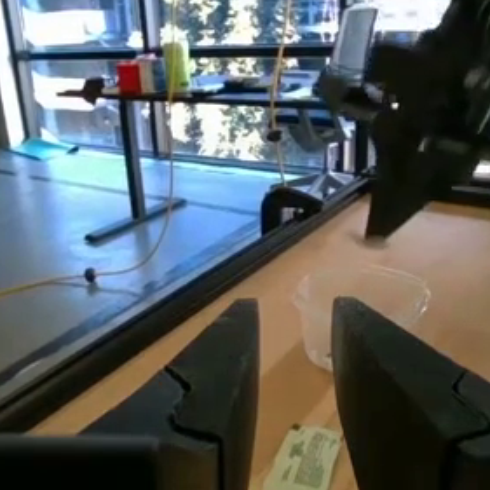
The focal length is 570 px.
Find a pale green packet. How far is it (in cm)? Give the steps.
Location: (300, 475)
Edges: (276, 457), (331, 472)
Apparent span = sqrt((331 - 276)**2 + (472 - 457)**2) = 57 px
Actual span ~ 3.3 cm
Distance from the camera = focal length * actual span / apparent span = 570 * 3.3 / 57 = 33.0 cm
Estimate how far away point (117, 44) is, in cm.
414.2
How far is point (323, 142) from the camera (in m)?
2.845
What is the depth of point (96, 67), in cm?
431.3
